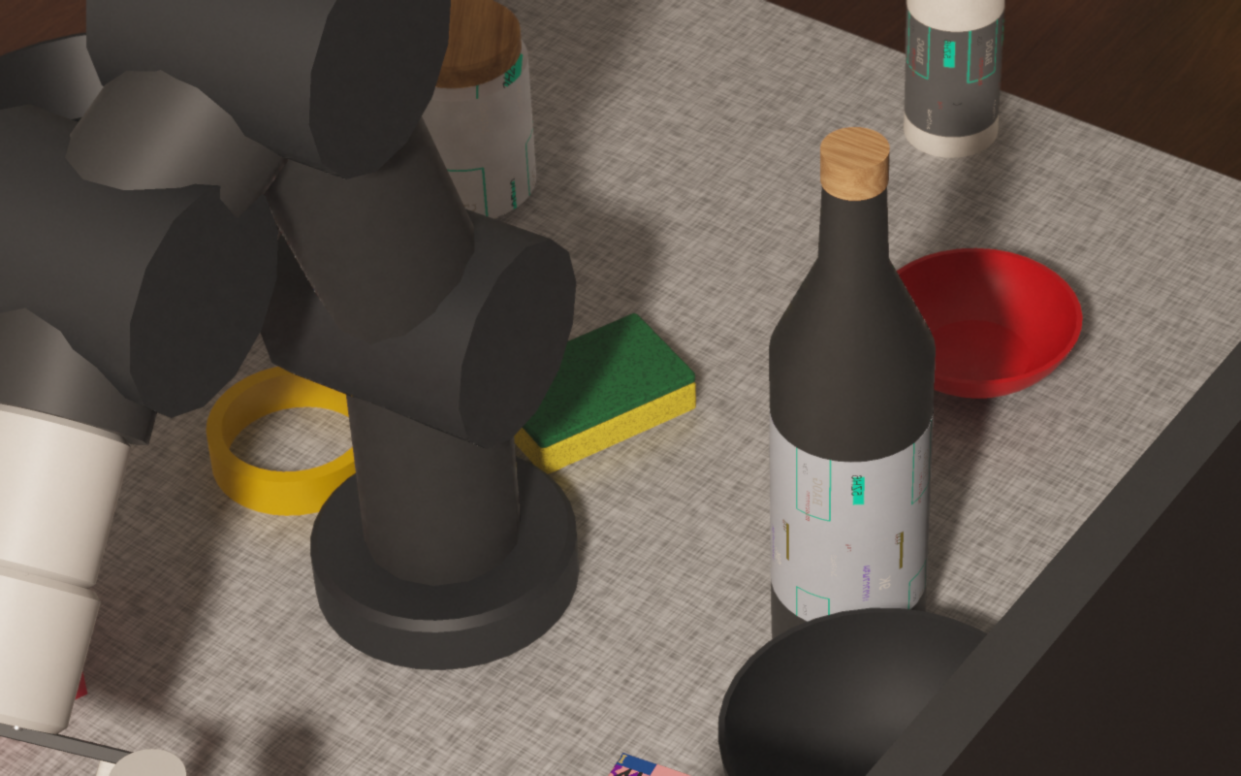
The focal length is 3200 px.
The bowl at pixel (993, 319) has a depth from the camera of 1.7 metres.
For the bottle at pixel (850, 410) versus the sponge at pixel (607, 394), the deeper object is the sponge.
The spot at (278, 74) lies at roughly 1.3 metres from the camera.
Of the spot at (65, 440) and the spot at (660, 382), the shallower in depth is the spot at (65, 440).
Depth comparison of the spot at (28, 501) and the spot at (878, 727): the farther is the spot at (878, 727).
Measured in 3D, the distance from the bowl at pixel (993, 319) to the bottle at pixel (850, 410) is 0.3 metres.
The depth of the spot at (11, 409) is 1.3 metres.
